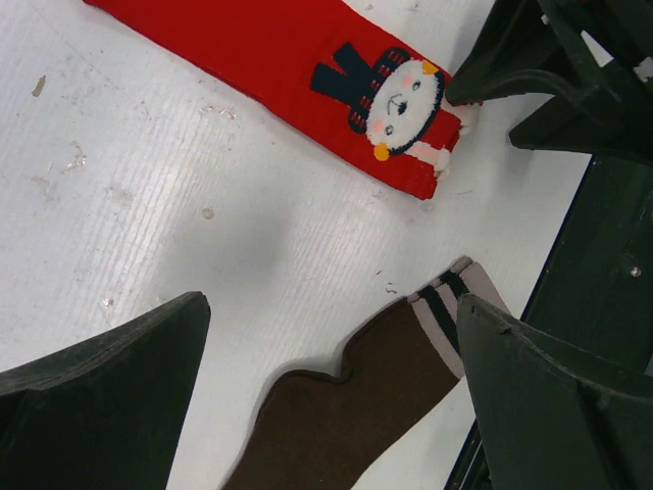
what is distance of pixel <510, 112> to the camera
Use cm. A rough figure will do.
31

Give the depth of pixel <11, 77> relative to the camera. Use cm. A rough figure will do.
24

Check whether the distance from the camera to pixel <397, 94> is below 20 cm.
no

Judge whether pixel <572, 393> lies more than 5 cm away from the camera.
yes

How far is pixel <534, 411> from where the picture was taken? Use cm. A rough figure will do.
8

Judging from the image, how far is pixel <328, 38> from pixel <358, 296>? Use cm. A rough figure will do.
16

